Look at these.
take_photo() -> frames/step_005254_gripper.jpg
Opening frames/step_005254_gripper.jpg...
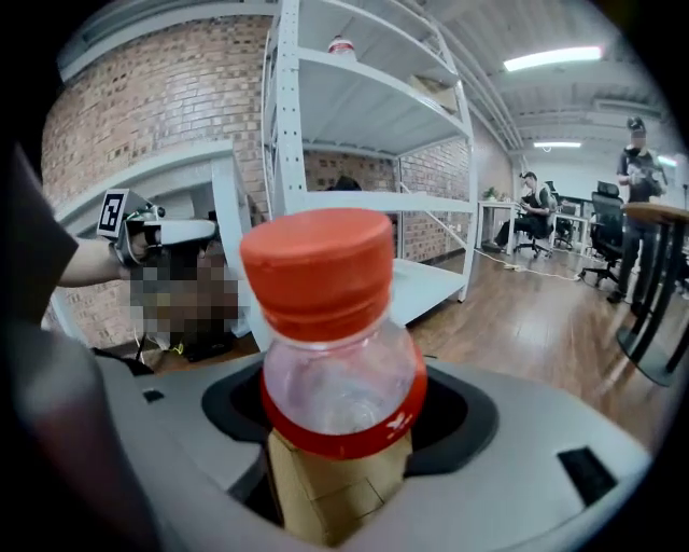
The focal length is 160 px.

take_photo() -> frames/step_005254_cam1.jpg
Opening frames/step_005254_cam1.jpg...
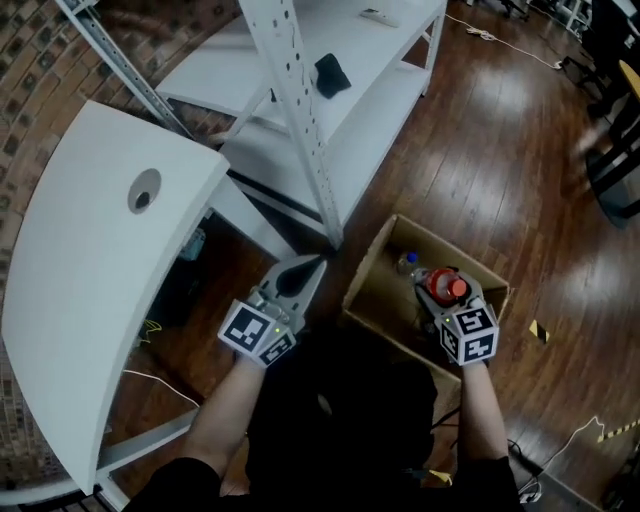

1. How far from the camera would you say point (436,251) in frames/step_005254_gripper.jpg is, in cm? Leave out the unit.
166
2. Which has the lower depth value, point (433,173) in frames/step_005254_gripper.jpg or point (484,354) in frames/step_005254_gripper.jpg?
point (484,354) in frames/step_005254_gripper.jpg
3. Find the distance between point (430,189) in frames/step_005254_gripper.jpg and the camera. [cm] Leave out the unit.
141
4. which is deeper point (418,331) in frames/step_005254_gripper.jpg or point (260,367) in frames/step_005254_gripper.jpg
point (418,331) in frames/step_005254_gripper.jpg
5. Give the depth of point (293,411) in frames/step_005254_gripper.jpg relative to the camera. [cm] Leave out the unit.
6
